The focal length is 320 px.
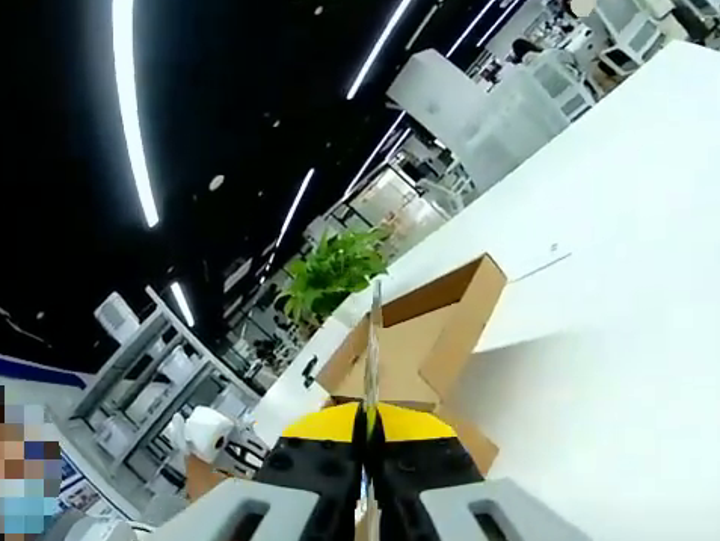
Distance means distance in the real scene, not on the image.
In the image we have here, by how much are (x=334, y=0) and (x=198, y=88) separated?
4.799 feet

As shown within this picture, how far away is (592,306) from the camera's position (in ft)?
0.892

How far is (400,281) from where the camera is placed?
3.884 ft

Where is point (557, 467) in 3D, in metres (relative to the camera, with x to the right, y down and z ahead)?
(0.152, 0.153, 0.175)

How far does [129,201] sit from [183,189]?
0.686 meters

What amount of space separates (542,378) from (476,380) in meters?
0.110

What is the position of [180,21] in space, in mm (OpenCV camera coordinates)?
(-1118, -1537, 1275)

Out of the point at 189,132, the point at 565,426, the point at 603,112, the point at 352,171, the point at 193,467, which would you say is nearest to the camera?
the point at 565,426

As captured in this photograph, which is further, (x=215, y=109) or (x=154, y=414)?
(x=215, y=109)

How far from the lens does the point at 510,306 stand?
0.427 metres

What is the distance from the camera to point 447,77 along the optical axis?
15.069 feet

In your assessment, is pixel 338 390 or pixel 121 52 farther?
pixel 121 52

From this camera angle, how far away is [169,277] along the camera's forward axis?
12.629 ft

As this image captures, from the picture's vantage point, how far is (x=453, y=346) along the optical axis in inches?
10.02

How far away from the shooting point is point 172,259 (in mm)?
3646

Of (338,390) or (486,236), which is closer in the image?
(338,390)

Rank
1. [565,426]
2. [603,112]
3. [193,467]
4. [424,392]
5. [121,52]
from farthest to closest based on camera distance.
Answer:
1. [121,52]
2. [603,112]
3. [193,467]
4. [424,392]
5. [565,426]

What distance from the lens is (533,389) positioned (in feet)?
0.888

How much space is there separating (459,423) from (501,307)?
0.257 m

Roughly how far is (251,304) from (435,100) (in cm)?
462.3

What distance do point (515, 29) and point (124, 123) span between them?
204.20 inches

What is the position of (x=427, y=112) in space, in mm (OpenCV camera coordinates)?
(1192, -2735, 4961)

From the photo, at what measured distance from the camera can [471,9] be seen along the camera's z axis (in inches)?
145.32
